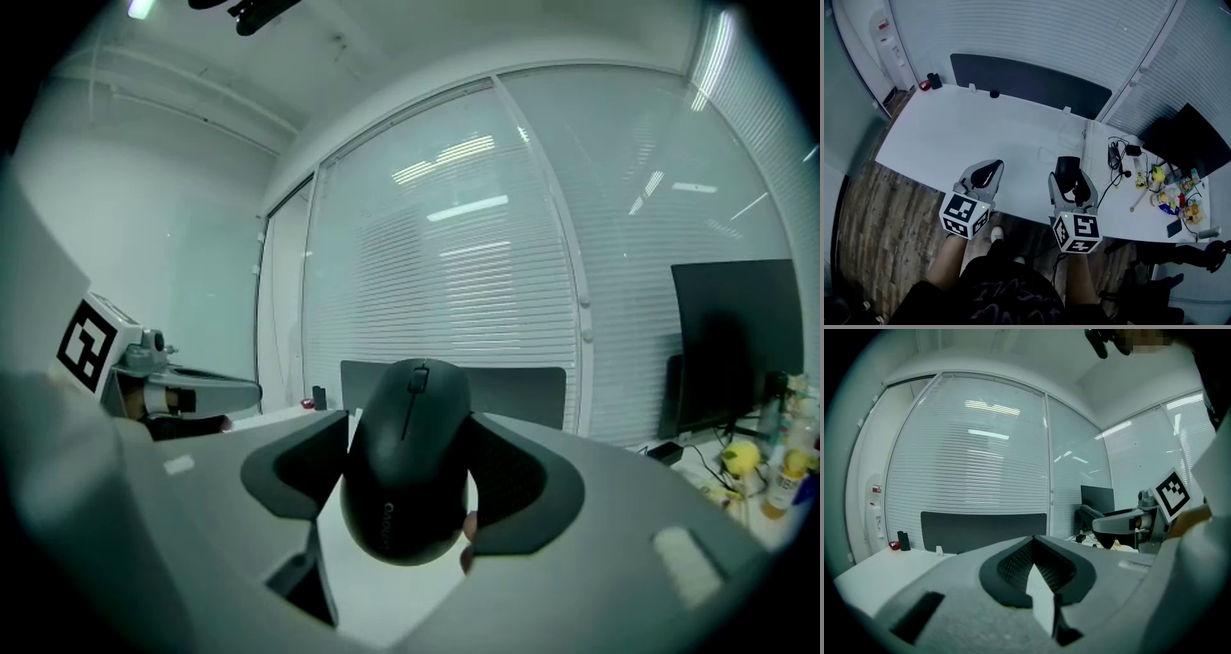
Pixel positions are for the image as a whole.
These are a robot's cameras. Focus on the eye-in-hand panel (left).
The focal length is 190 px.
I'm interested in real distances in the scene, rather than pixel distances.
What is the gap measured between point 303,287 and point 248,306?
95.8cm

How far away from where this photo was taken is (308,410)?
0.796 meters

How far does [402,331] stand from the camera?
0.674m

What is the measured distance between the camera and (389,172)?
2.521 feet

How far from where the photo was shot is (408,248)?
689 mm

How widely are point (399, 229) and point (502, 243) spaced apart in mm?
395

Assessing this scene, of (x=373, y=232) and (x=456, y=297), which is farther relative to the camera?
(x=373, y=232)

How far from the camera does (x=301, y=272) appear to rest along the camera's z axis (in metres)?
1.026

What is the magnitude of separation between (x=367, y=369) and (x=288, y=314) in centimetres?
166.2

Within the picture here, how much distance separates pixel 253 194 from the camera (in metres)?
1.447

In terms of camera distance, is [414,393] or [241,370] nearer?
[414,393]

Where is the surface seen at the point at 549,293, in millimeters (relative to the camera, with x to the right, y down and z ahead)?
(375, -69, 456)

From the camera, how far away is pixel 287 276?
177.4cm

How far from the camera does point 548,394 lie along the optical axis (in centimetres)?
41.2

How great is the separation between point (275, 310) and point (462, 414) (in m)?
2.242

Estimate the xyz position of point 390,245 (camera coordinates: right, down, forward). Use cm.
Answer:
(-8.0, -28.6, 72.8)

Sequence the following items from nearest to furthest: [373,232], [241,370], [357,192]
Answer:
1. [373,232]
2. [357,192]
3. [241,370]
